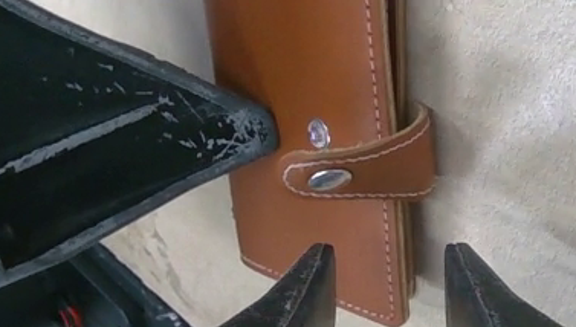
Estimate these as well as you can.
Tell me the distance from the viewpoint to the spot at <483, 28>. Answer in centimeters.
14.9 centimeters
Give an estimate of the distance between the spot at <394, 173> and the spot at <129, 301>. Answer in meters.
0.233 meters
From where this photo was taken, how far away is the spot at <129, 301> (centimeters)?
35.2 centimeters
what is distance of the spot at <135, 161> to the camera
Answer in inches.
7.0 inches
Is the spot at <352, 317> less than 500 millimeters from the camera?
yes
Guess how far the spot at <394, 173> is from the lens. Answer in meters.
0.156 meters
